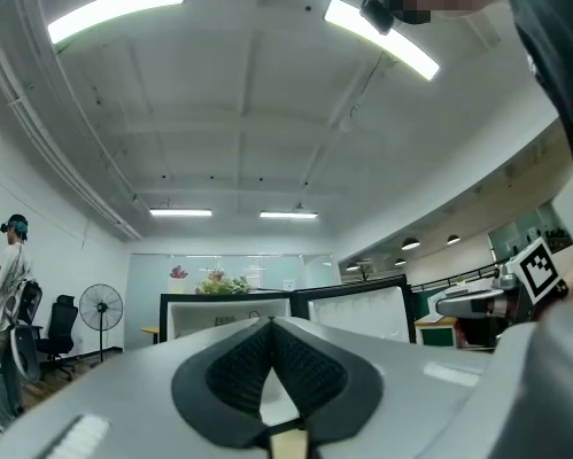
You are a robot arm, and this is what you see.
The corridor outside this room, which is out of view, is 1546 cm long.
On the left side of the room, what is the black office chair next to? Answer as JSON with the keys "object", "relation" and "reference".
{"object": "black office chair", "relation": "next to", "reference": "standing fan"}
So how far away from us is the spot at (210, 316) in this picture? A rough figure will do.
~61 centimetres
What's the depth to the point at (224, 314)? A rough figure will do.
~64 centimetres
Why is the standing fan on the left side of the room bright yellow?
The standing fan isn't bright yellow; it is black or dark grey.
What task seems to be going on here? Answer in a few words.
Moving a gripper over a white table
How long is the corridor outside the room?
The corridor outside the room is 1546 cm long.
